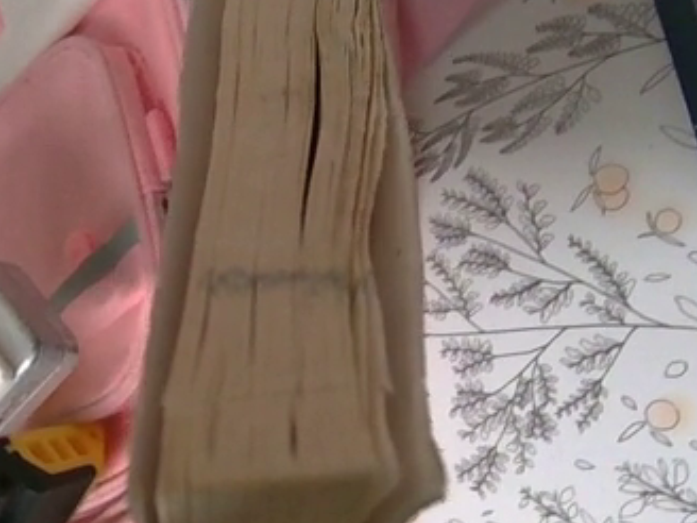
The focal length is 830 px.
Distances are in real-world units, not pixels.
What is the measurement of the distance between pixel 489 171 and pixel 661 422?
9.2cm

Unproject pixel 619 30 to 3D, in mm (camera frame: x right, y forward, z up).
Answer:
(76, 256, 65)

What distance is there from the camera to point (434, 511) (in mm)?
288

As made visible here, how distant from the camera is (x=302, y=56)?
71 millimetres

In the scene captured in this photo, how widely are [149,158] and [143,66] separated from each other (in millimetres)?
35

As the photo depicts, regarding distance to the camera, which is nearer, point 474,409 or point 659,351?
point 659,351

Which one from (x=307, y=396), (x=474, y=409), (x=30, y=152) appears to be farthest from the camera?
(x=30, y=152)

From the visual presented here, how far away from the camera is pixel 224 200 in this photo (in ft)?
0.21

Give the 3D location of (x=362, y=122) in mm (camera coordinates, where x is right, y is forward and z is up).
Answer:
(1, 69, 11)

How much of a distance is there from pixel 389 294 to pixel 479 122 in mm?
223

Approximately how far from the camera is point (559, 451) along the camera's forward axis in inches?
10.36

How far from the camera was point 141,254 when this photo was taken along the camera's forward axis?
0.943ft

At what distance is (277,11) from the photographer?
73 mm

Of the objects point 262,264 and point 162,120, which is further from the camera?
point 162,120

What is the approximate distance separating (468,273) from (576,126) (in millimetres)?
56

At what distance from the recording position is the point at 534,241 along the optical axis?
26.9cm

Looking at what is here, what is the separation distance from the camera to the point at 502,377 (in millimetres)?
275

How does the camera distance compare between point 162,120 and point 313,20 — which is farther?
point 162,120

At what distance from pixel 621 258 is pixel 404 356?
0.20 metres

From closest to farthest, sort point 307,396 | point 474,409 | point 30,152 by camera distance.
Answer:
point 307,396, point 474,409, point 30,152

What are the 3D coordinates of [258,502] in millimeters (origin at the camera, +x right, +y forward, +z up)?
(-6, 53, -16)

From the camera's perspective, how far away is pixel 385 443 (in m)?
0.06

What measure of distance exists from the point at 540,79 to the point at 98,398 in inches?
7.42
